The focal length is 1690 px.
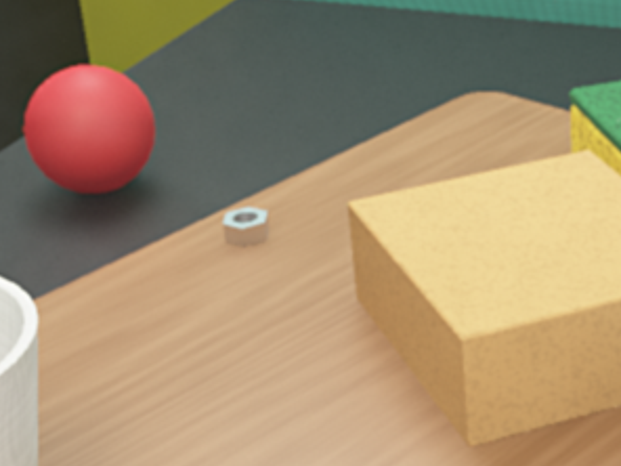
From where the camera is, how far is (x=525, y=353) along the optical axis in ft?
1.686

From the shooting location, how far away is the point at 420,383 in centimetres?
55.8

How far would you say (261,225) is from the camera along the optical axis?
66.2 centimetres

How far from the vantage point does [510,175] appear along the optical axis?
605 millimetres
